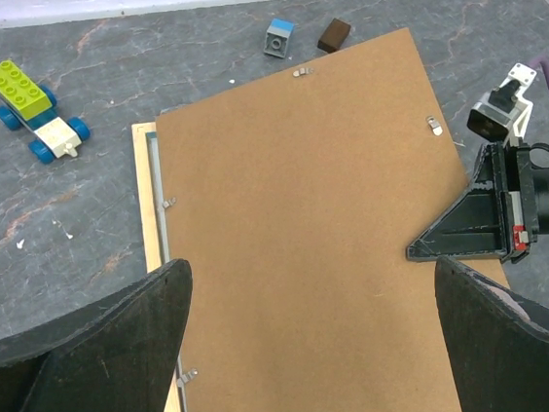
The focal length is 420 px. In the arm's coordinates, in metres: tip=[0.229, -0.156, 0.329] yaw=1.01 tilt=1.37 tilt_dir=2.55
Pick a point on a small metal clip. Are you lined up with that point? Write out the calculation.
Small metal clip: at (191, 374)
Spot straight below the gripper: (267, 368)
Gap right in the image ≈ -0.069 m
Gap up in the image ≈ -0.002 m
Image right, in the arm's axes = (cos(yaw), sin(yaw)) = (cos(1.01), sin(1.01)) = (0.532, 0.847)
Image up, in the arm's axes = (-sin(yaw), cos(yaw)) = (-0.847, 0.532)
Move = gap right × image right + gap up × image up = -0.069 × (0.532, 0.847) + (-0.002) × (-0.847, 0.532) = (-0.035, -0.060) m
Goal = tip + move = (0.229, -0.156) + (-0.035, -0.060) = (0.194, -0.216) m
Length of the move = √((-0.035)² + (-0.060)²) = 0.069 m
Lined up (within 0.02 m)? 0.069 ≥ 0.02, so no
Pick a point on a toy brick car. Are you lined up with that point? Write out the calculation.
Toy brick car: at (27, 111)
Spot straight below the gripper: (267, 368)
Gap right in the image ≈ -0.268 m
Gap up in the image ≈ 0.254 m
Image right, in the arm's axes = (cos(yaw), sin(yaw)) = (cos(1.01), sin(1.01)) = (0.532, 0.847)
Image up, in the arm's axes = (-sin(yaw), cos(yaw)) = (-0.847, 0.532)
Move = gap right × image right + gap up × image up = -0.268 × (0.532, 0.847) + 0.254 × (-0.847, 0.532) = (-0.358, -0.092) m
Goal = tip + move = (0.229, -0.156) + (-0.358, -0.092) = (-0.129, -0.248) m
Length of the move = √((-0.358)² + (-0.092)²) = 0.370 m
Lined up (within 0.02 m)? 0.370 ≥ 0.02, so no
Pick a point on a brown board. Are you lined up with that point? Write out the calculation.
Brown board: at (311, 172)
Spot straight below the gripper: (267, 368)
Gap right in the image ≈ 0.032 m
Gap up in the image ≈ 0.177 m
Image right, in the arm's axes = (cos(yaw), sin(yaw)) = (cos(1.01), sin(1.01)) = (0.532, 0.847)
Image up, in the arm's axes = (-sin(yaw), cos(yaw)) = (-0.847, 0.532)
Move = gap right × image right + gap up × image up = 0.032 × (0.532, 0.847) + 0.177 × (-0.847, 0.532) = (-0.133, 0.121) m
Goal = tip + move = (0.229, -0.156) + (-0.133, 0.121) = (0.096, -0.035) m
Length of the move = √((-0.133)² + 0.121²) = 0.180 m
Lined up (within 0.02 m)? 0.180 ≥ 0.02, so no
